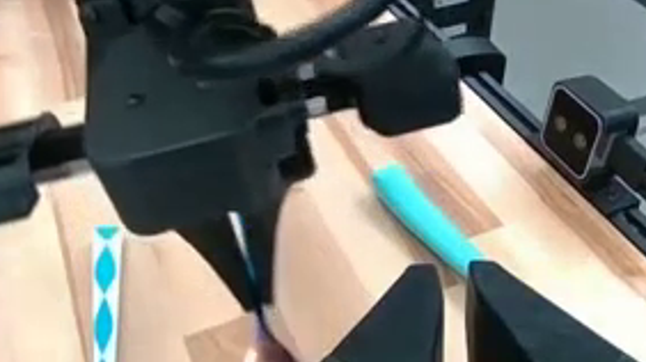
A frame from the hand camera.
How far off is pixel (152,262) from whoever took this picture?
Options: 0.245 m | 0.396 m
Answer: 0.396 m
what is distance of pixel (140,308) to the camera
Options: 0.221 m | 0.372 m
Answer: 0.372 m
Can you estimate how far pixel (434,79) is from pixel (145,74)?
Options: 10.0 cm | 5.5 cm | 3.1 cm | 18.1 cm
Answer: 10.0 cm
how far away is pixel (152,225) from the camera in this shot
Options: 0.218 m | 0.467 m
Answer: 0.218 m
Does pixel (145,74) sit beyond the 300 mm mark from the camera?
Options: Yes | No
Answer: No
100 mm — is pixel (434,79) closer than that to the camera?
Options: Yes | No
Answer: No
